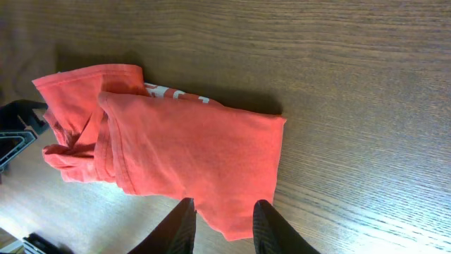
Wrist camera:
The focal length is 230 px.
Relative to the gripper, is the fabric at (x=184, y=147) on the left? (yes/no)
Yes.

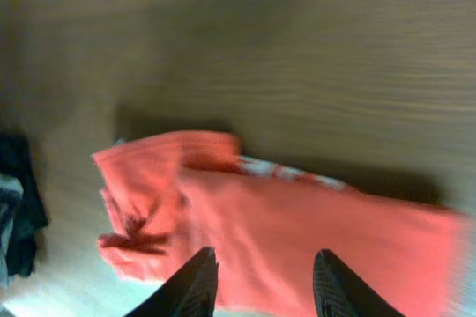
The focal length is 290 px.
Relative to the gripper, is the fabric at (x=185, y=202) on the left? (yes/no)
Yes.

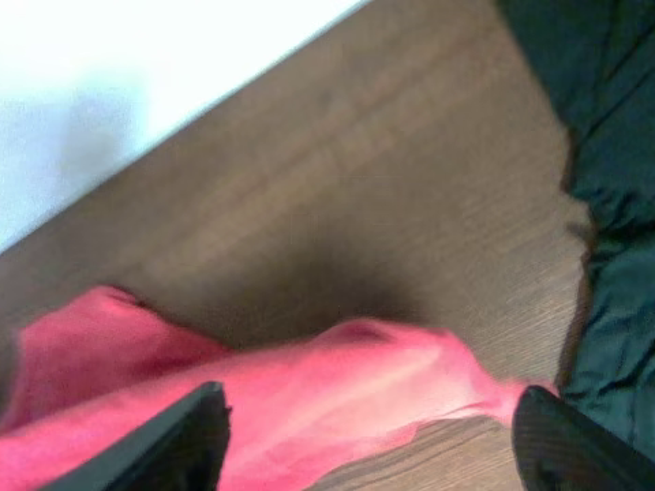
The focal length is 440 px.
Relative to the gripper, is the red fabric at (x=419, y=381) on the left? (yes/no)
No.

